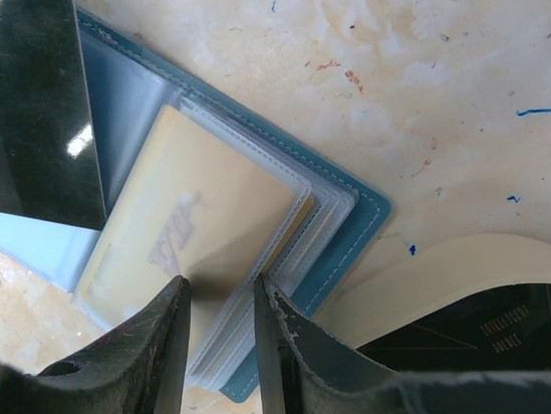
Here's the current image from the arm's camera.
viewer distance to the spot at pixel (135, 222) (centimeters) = 15.0
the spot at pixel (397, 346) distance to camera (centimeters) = 15.1
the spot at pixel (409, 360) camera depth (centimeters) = 14.9
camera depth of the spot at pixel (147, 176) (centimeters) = 14.5
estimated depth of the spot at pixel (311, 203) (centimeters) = 13.4
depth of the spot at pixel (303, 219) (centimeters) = 13.6
